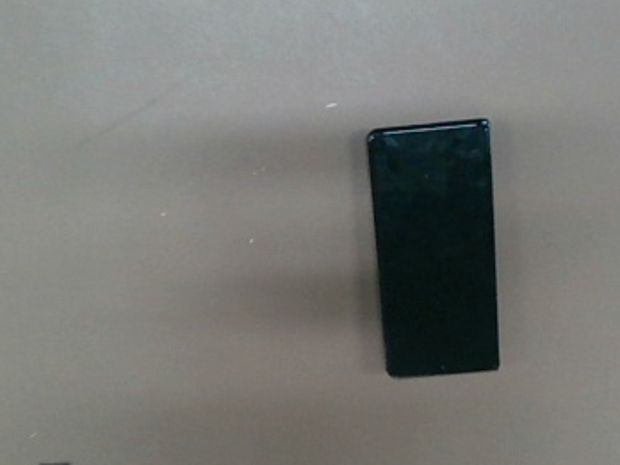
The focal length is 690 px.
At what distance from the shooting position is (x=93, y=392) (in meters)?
0.448

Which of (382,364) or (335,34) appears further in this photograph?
(382,364)

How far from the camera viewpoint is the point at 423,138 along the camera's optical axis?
0.394 meters

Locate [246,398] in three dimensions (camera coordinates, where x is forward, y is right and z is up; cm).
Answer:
(44.8, -4.1, -10.7)

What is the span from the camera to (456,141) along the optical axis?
0.395 metres

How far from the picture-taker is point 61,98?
40.1cm

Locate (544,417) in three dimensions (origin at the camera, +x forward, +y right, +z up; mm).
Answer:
(449, 155, -122)

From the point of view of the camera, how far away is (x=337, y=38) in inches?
15.40

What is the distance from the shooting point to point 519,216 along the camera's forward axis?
0.416 m

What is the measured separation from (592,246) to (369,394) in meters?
0.168

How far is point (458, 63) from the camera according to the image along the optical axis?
39.4 centimetres

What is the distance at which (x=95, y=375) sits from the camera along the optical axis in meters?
0.445

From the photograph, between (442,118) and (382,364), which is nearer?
(442,118)

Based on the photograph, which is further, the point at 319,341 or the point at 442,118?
the point at 319,341

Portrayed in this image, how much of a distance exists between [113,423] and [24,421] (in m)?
0.058

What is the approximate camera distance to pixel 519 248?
1.381ft

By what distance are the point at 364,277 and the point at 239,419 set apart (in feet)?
0.414

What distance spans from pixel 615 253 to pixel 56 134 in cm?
34.5

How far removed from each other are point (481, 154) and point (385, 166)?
56 millimetres

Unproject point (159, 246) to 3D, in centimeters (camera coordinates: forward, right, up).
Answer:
(42.3, -9.1, -0.9)

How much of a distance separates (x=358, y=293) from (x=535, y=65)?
17.1 cm
